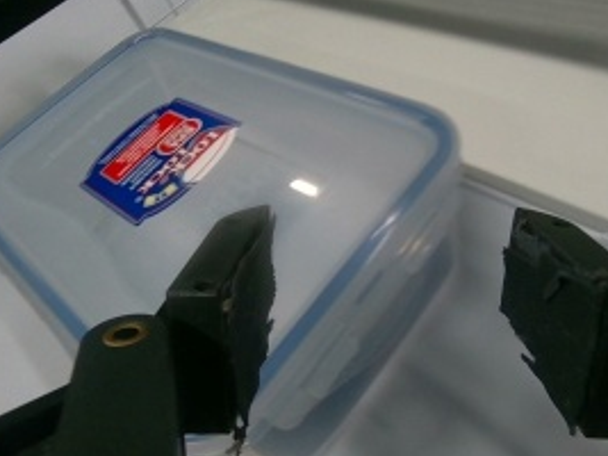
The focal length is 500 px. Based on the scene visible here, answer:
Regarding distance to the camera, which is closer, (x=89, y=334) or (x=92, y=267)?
(x=89, y=334)

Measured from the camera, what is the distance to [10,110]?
40.7cm

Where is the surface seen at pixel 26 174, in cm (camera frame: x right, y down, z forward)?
(-11.2, -2.2, 20.8)

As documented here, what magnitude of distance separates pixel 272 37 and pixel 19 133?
15.9 cm

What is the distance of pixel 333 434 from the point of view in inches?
6.79

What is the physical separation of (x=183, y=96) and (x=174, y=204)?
5.9 cm

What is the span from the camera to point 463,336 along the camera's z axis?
0.18m

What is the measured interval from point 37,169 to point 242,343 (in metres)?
0.17

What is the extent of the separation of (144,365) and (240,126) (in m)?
0.13

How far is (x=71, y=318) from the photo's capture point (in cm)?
15.5

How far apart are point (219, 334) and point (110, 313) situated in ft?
0.30

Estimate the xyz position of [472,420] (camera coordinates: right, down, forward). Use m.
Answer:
(0.056, 0.063, 0.159)

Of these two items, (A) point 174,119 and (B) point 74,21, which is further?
(B) point 74,21

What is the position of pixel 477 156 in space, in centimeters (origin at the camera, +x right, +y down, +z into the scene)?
(7.4, -3.1, 20.5)

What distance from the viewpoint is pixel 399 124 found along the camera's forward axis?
15.6 cm

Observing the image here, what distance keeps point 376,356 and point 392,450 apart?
0.03m

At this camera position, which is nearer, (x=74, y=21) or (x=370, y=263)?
(x=370, y=263)

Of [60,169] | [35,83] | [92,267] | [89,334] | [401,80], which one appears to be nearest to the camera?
[89,334]

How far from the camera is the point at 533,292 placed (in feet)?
0.29

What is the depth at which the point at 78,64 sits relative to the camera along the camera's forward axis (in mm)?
416

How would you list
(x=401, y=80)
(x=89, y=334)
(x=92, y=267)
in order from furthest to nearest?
(x=401, y=80)
(x=92, y=267)
(x=89, y=334)

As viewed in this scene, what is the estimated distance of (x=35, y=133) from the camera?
0.22m

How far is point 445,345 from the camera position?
177mm
